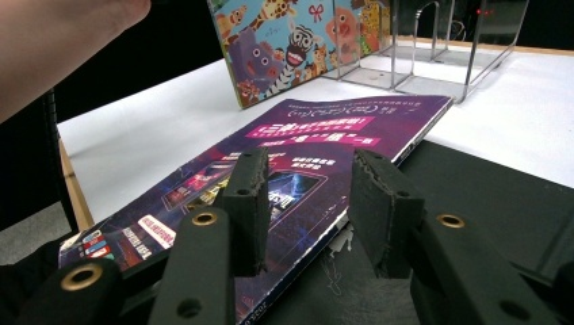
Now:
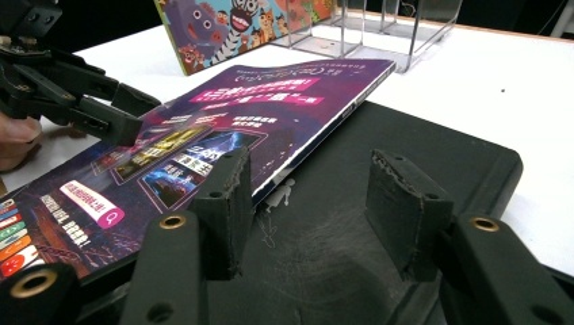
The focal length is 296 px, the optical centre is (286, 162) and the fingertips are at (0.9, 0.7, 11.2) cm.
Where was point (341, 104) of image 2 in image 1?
[399, 146]
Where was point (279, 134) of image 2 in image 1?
[339, 177]
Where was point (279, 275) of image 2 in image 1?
[347, 324]
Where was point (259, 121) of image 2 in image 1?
[317, 163]
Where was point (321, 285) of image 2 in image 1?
out of view
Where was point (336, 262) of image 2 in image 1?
[404, 314]
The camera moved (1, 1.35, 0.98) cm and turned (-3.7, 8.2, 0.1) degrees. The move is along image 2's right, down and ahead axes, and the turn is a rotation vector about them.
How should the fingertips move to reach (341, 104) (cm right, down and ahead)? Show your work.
Match in image 1: (399, 146)
Lens distortion: small
Without the rotation = (399, 146) rotated by (3.7, -8.2, -0.1) degrees = (353, 128)
Shift in y = 128 - 104 = 24 px
Pixels from centre = 128 - 162 = -34 px
Depth = (focal length * move down - pixels from centre * move ahead) / shift = (296 * 1.35 - (-34) * 0.98) / 24 = (399.6 - (-33.32)) / 24 = 432.92 / 24 = 18.0 cm
Right of the camera = (x - centre x) * depth / focal length = (341 - 286) * 18.0 / 296 = 3.3 cm
Down from the camera = (y - centre y) * depth / focal length = (104 - 162) * 18.0 / 296 = -3.5 cm
From the fingertips = (right, down, depth) - fingertips = (3.3, -3.5, 18.0) - (0.9, 0.7, 11.2) = (2.4, -4.2, 6.8) cm
Would closing now pinch that exact spot? no
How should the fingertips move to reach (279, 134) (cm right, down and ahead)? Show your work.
Match in image 1: (339, 177)
Lens distortion: small
Without the rotation = (339, 177) rotated by (3.7, -8.2, -0.1) degrees = (296, 158)
Shift in y = 158 - 134 = 24 px
Pixels from centre = 158 - 162 = -4 px
Depth = (focal length * move down - pixels from centre * move ahead) / shift = (296 * 1.35 - (-4) * 0.98) / 24 = (399.6 - (-3.92)) / 24 = 403.52 / 24 = 16.8 cm
Right of the camera = (x - centre x) * depth / focal length = (279 - 286) * 16.8 / 296 = -0.4 cm
Down from the camera = (y - centre y) * depth / focal length = (134 - 162) * 16.8 / 296 = -1.6 cm
From the fingertips = (right, down, depth) - fingertips = (-0.4, -1.6, 16.8) - (0.9, 0.7, 11.2) = (-1.3, -2.3, 5.6) cm
Would closing now pinch that exact spot? no
